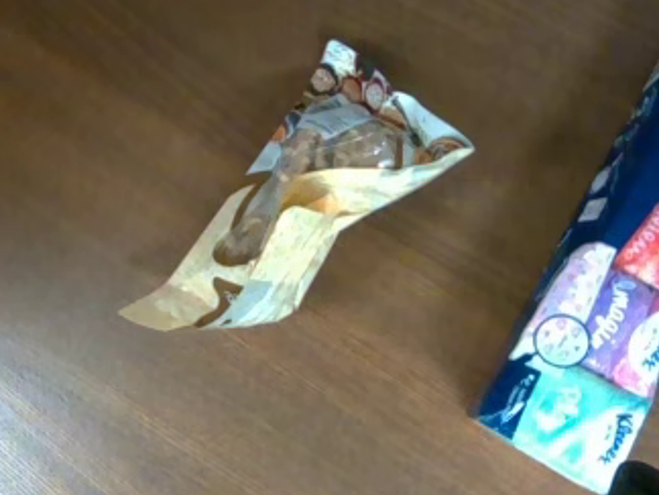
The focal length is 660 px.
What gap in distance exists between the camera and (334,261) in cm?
42.3

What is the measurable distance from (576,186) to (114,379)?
31.6 cm

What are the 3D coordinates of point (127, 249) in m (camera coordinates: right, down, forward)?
(-0.136, 0.001, 0.433)

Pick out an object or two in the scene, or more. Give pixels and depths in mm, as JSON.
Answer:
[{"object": "crumpled tan wrapper", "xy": [300, 190], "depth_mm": 384}]

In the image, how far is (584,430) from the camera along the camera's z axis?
1.120 ft

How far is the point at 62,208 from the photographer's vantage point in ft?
1.45

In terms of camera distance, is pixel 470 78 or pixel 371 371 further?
pixel 470 78

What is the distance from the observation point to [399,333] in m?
0.41

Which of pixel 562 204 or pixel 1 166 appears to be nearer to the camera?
pixel 562 204

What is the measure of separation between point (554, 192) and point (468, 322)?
0.10m

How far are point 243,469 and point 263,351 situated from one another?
7.4cm

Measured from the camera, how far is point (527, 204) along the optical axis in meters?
0.42

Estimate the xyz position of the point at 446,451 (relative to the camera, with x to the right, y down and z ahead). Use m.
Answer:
(0.070, 0.122, 0.400)

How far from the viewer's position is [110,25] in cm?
46.2

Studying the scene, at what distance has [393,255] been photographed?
0.42m

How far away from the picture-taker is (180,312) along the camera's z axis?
0.39m

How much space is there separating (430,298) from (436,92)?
13.3cm

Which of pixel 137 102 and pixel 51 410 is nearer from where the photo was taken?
pixel 51 410
